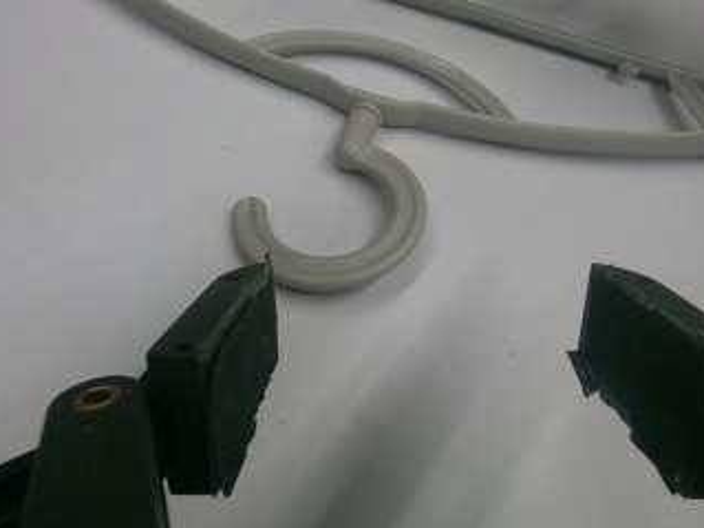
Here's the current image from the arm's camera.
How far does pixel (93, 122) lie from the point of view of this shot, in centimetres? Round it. about 19 cm
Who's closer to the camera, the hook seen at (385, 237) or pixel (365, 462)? pixel (365, 462)
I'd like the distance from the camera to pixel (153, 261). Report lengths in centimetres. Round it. about 16 cm
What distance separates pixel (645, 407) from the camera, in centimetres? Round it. about 8 cm
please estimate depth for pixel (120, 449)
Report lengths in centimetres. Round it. about 6 cm
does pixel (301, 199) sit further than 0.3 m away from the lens no
